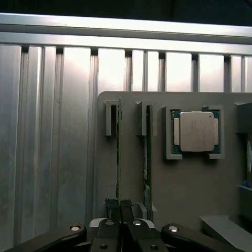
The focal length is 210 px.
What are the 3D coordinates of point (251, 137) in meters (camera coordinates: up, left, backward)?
(-0.013, -0.136, -0.234)

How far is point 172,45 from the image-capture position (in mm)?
251

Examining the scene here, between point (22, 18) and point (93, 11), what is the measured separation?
1.01 meters

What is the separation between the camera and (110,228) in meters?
0.10

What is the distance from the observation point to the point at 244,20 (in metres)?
1.23

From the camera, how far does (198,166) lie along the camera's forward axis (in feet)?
0.78

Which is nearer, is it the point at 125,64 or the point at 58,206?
the point at 58,206

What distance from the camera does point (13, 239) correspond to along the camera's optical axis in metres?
0.21

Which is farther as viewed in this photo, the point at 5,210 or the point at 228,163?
the point at 228,163

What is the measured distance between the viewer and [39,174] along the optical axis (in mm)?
223

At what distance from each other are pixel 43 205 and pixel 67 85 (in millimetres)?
138

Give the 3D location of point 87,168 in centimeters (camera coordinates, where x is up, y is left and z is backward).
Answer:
(-4.8, 4.4, -23.0)

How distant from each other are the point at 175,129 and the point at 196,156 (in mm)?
43

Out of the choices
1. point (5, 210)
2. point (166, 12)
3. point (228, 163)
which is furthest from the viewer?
point (166, 12)

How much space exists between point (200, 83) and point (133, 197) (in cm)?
15.3

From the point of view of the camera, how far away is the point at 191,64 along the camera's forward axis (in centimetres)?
25.4

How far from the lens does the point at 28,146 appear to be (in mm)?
224
